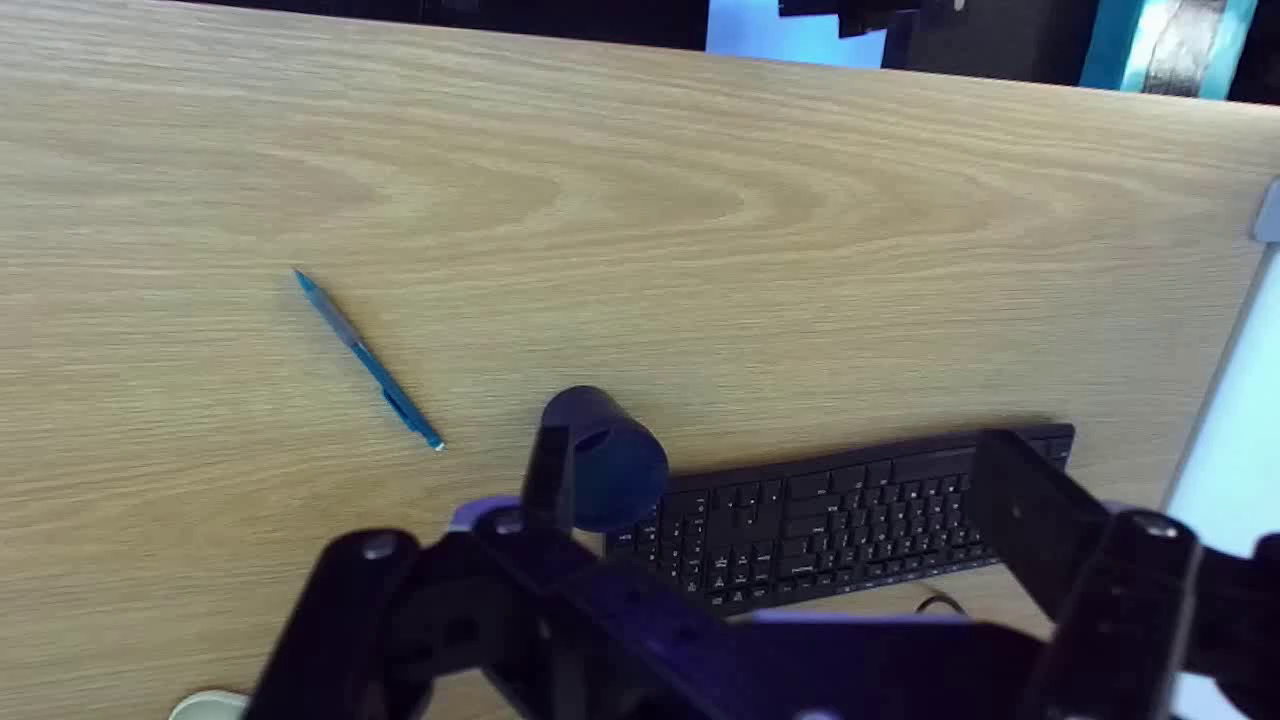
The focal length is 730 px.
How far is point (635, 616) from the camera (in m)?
0.087
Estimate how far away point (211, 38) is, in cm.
36.9
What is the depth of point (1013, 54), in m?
0.668
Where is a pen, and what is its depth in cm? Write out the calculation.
Location: (331, 313)
Endpoints: (294, 269), (439, 451)
Size in the image = √((439 - 294)² + (451 - 269)²) = 233 px
Actual size ≈ 14.5 cm
Depth = focal length · actual size / size in the image = 730 · 14.5 / 233 = 45.4 cm
